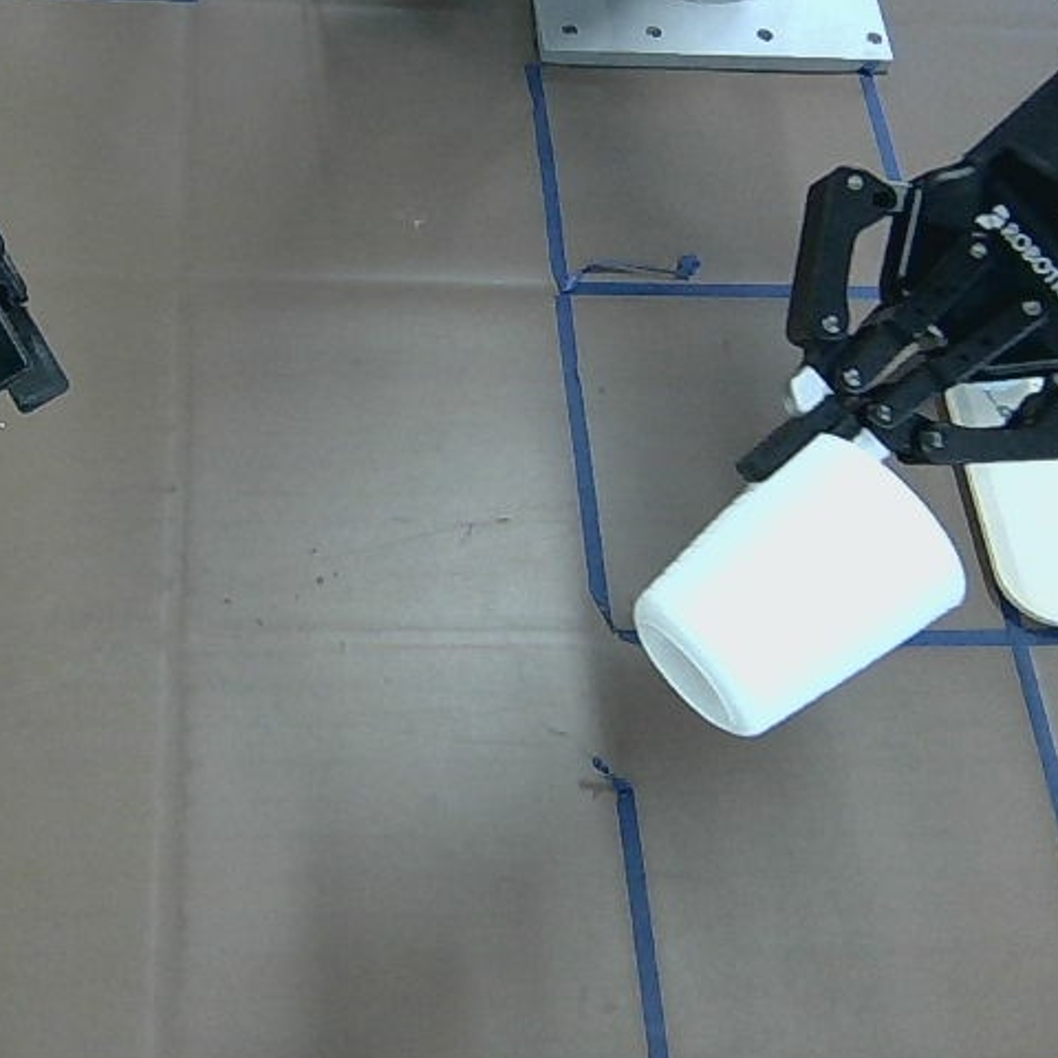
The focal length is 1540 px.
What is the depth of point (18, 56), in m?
1.054
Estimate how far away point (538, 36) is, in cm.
108.1
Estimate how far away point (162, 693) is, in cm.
83.7
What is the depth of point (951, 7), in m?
1.130
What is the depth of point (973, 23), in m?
1.116
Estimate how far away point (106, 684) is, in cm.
83.6
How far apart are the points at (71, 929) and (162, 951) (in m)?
0.047
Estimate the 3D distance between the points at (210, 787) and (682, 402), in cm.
37.3
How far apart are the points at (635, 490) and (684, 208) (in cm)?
22.2
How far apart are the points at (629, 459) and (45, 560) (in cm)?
35.2
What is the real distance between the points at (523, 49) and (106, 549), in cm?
47.6
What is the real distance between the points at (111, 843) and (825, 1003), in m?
0.371
